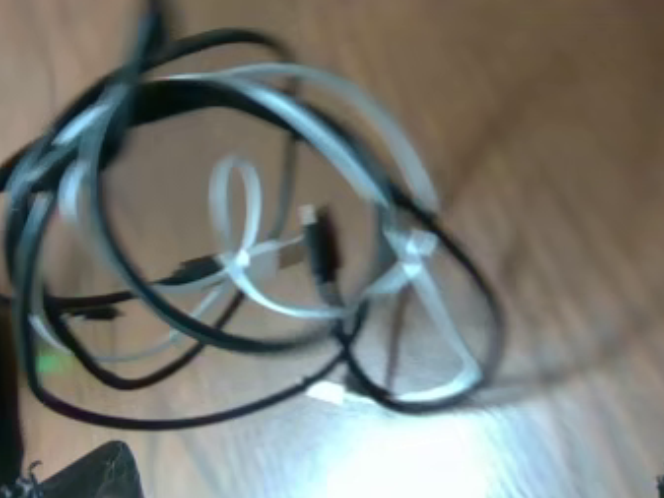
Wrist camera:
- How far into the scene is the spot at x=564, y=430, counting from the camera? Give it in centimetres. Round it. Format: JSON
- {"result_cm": 26}
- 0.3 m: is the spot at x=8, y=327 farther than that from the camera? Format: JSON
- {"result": true}
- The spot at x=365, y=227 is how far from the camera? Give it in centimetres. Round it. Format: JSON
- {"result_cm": 35}
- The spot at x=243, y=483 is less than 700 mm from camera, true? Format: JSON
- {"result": true}
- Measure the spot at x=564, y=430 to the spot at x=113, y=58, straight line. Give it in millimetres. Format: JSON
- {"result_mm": 461}
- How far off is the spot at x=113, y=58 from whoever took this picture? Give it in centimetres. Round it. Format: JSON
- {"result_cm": 55}
